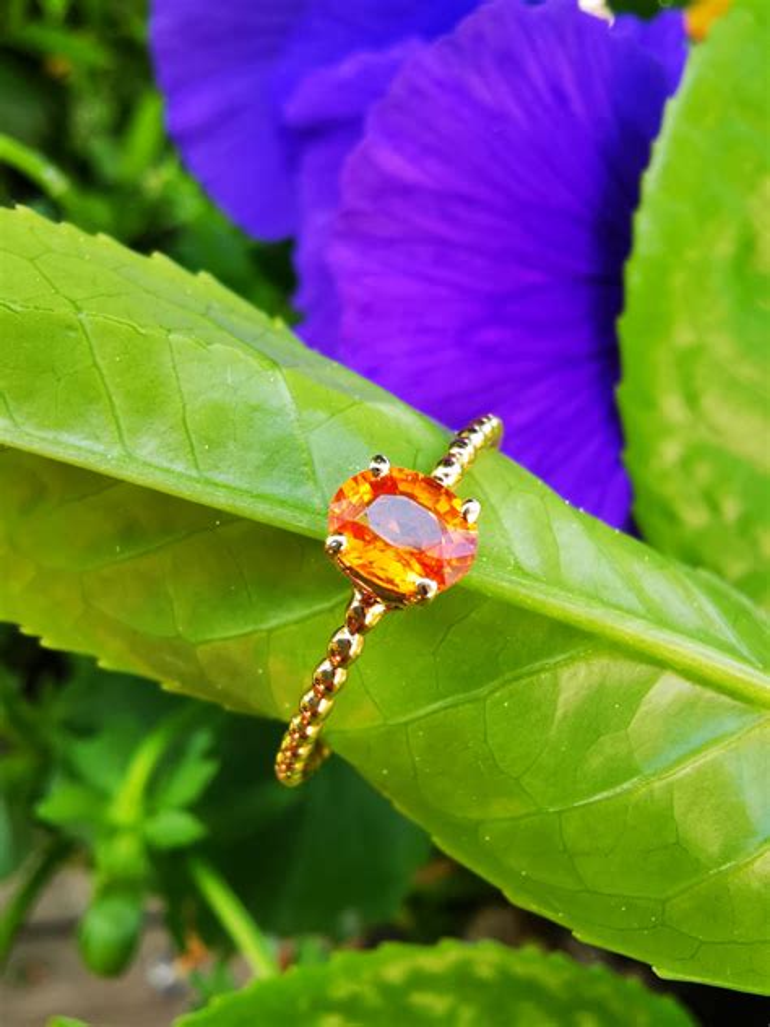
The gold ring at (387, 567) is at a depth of 9cm.
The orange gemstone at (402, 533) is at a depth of 9cm.
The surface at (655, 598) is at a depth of 9cm.
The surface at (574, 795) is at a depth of 9cm.
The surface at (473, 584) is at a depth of 9cm.
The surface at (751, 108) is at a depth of 10cm.
